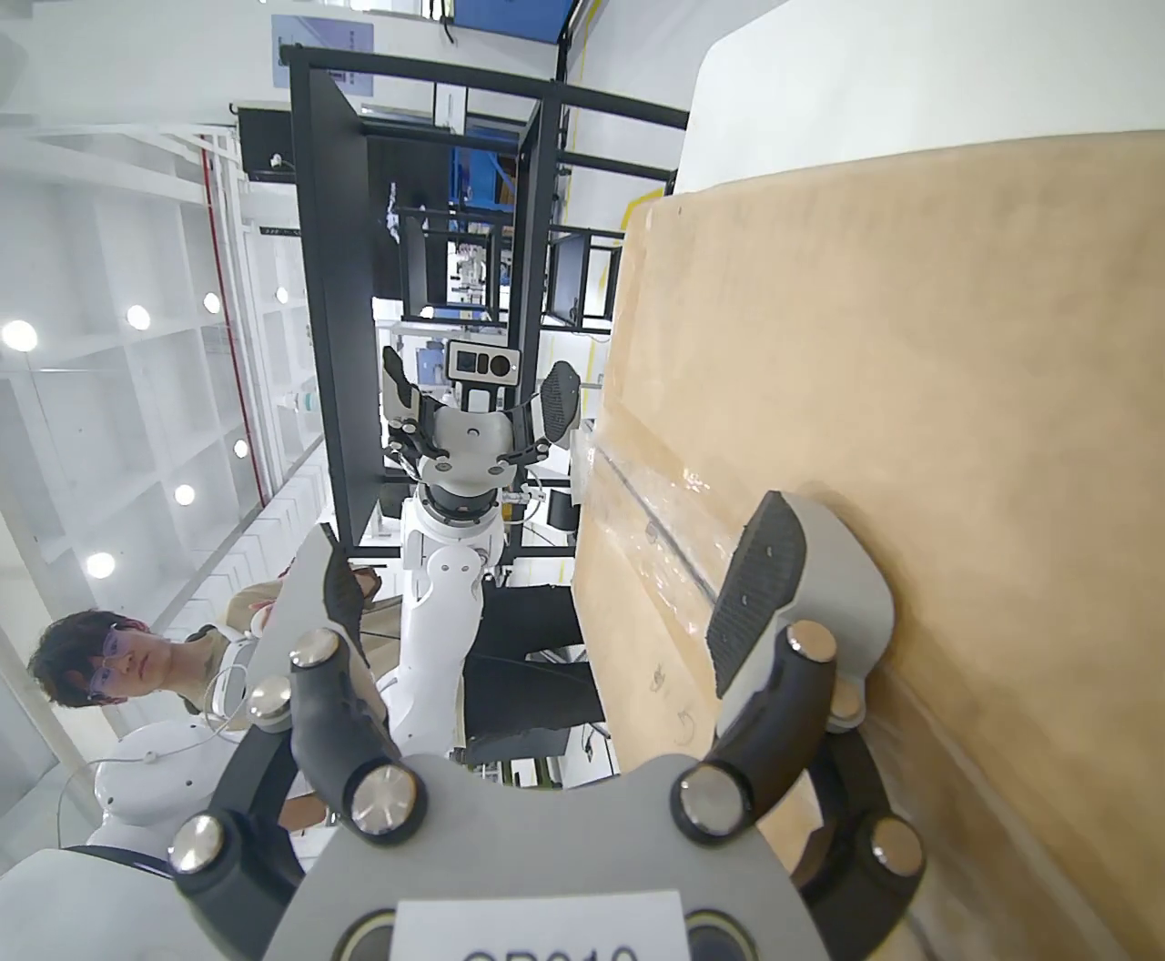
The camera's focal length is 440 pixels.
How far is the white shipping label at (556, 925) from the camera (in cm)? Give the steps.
Actual size ≈ 3.1 cm
Opposite edges: (394, 925), (684, 925)
Size in pixels = 684 - 394 = 290 px
Depth = focal length · actual size / size in pixels = 440 · 3.1 / 290 = 4.7 cm
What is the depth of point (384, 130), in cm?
76.5
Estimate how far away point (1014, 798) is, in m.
0.058
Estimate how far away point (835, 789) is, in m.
0.070
